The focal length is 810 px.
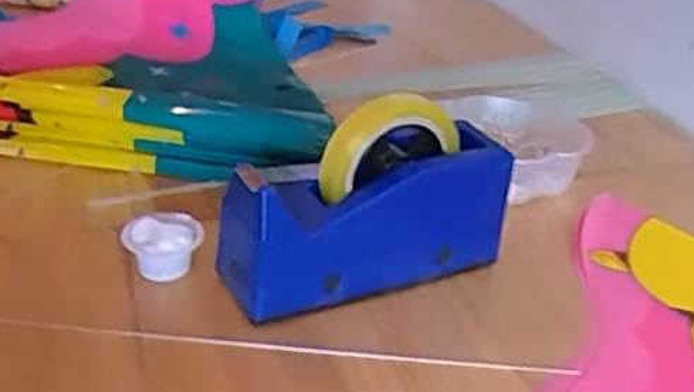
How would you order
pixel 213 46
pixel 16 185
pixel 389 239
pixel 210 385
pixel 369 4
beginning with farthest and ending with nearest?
pixel 369 4
pixel 213 46
pixel 16 185
pixel 389 239
pixel 210 385

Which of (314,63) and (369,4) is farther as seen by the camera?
(369,4)

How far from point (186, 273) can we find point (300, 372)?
0.13 meters

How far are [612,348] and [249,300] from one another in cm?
24.6

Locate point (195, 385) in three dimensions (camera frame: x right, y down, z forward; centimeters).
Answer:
(-9.2, 11.5, 48.8)

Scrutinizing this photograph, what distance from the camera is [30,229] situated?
2.029 ft

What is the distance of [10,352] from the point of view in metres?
0.49

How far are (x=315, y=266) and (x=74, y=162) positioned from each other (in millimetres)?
290

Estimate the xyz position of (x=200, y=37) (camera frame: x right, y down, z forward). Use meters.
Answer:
(-0.172, -0.186, 0.958)

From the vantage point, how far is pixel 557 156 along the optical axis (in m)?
0.69

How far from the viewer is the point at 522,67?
981mm

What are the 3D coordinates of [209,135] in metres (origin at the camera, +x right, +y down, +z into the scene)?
(-0.117, -0.051, 0.691)

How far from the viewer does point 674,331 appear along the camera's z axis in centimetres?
55.8

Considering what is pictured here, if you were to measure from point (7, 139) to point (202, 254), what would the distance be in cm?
25.4

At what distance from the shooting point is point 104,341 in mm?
505

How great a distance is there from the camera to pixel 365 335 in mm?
531

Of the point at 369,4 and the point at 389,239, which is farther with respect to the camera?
the point at 369,4

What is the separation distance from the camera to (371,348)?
52.2 cm

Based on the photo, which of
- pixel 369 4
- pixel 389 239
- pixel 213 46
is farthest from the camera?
pixel 369 4

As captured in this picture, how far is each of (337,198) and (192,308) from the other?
5.19 inches

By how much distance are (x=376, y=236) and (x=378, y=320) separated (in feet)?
0.19

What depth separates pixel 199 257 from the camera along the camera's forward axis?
583mm

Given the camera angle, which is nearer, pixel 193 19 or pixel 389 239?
pixel 389 239
